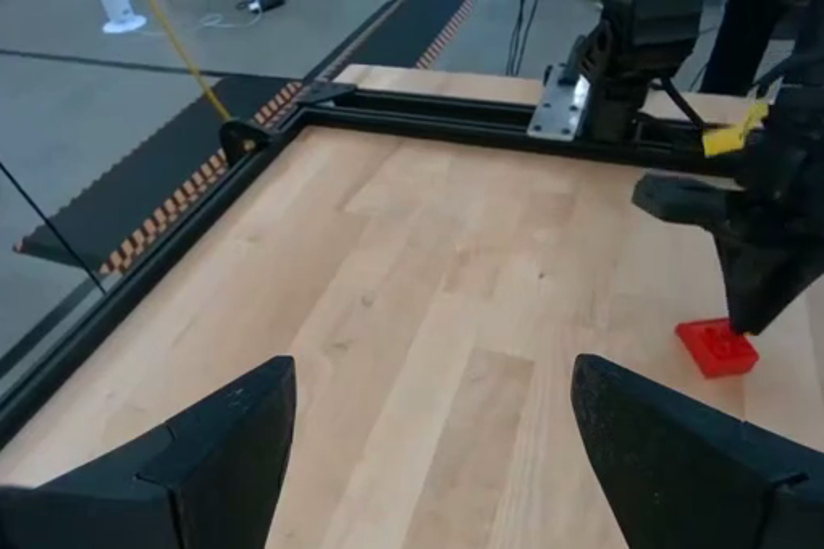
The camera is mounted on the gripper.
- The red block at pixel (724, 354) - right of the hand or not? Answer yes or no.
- yes
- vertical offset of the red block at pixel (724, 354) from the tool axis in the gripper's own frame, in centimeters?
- down by 10.7 cm
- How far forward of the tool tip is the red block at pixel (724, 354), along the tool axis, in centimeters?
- 23.1 cm
